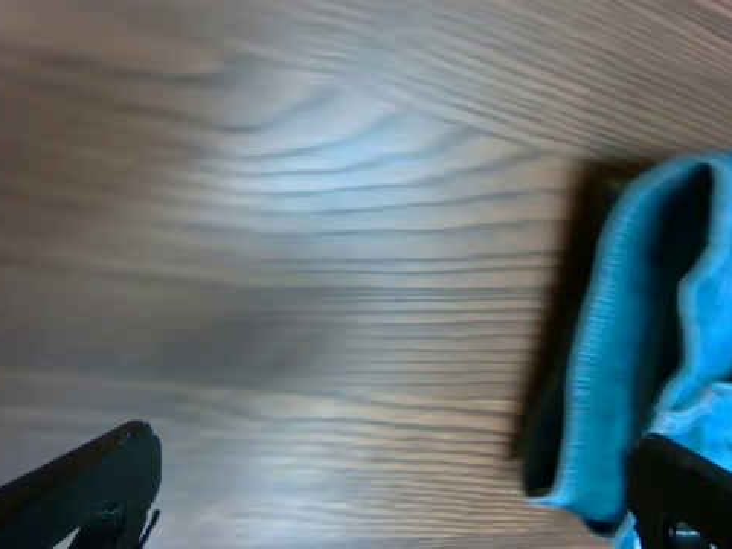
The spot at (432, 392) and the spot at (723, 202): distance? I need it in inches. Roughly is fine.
About 6 inches, straight-line.
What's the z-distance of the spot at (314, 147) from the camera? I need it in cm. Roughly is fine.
Maybe 19 centimetres.
